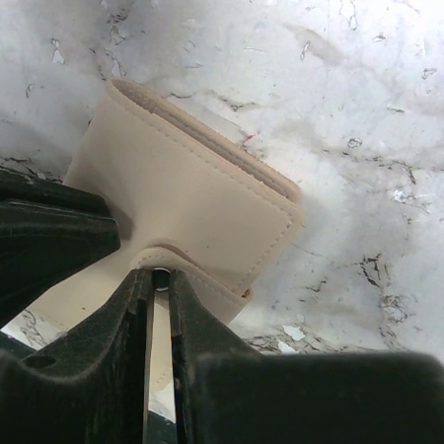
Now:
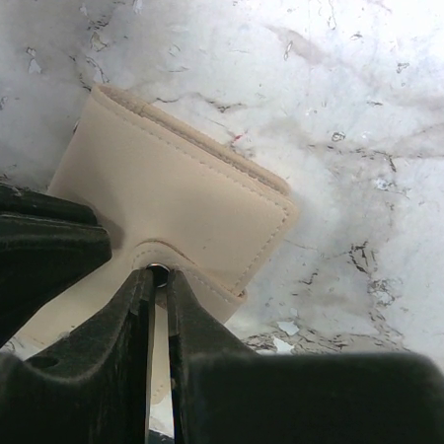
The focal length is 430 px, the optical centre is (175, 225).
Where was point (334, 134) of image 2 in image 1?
[350, 140]
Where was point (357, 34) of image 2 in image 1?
[380, 35]
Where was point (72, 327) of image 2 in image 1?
[83, 307]
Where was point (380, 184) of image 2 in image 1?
[397, 195]
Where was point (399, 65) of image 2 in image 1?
[425, 71]
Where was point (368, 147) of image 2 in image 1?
[386, 156]
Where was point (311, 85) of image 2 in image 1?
[328, 87]
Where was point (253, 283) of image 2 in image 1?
[258, 284]
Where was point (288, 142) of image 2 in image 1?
[301, 145]
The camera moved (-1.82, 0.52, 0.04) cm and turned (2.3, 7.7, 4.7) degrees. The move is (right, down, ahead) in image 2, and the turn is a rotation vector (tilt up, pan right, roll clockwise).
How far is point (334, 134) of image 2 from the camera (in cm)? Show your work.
Same point in image 1: (350, 140)
Lens distortion: small
Without the rotation = (350, 140) rotated by (-2.3, -7.7, -4.7) degrees = (278, 150)
Shift in x = 278 - 334 = -56 px
Pixels from centre = 278 - 175 = 103 px
Depth = (focal length · move right - pixels from centre · move ahead) / shift = (430 · (-1.82) - 103 · 0.04) / (-56) = (-782.6 - 4.12) / (-56) = -786.72 / (-56) = 14.0 cm
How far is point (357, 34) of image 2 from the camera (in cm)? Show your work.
Same point in image 1: (380, 35)
Lens distortion: small
Without the rotation = (380, 35) rotated by (-2.3, -7.7, -4.7) degrees = (296, 51)
Shift in x = 296 - 357 = -61 px
Pixels from centre = 296 - 175 = 121 px
Depth = (focal length · move right - pixels from centre · move ahead) / shift = (430 · (-1.82) - 121 · 0.04) / (-61) = (-782.6 - 4.84) / (-61) = -787.44 / (-61) = 12.9 cm
